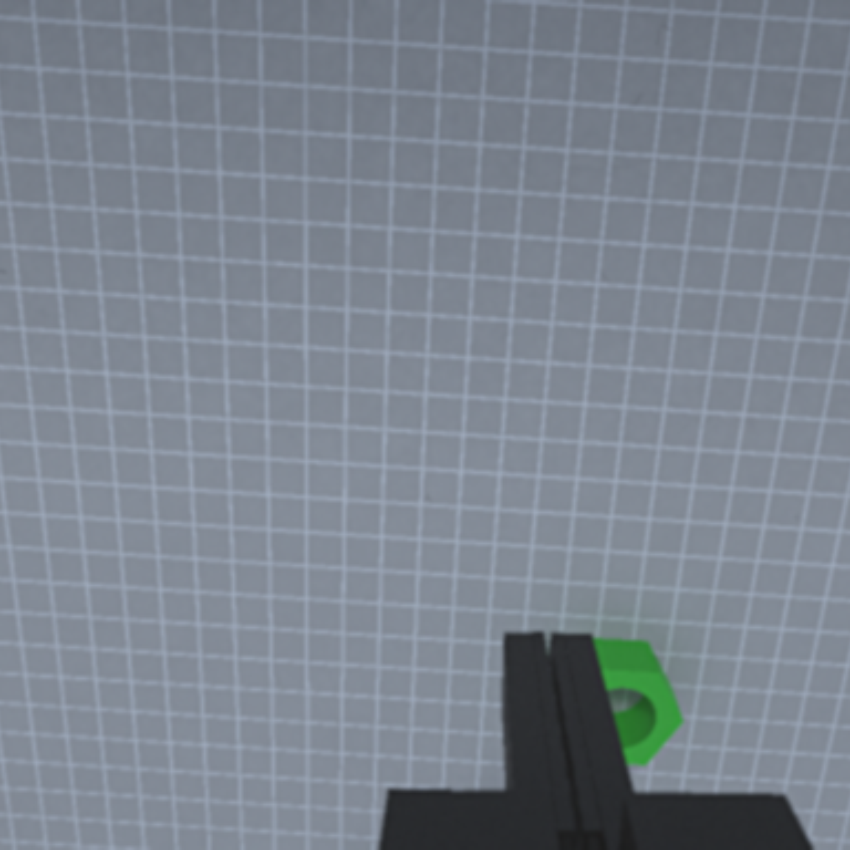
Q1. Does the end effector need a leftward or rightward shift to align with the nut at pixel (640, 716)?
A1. Right

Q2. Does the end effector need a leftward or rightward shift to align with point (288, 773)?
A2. Left

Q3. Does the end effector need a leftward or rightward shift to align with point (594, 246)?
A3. Right

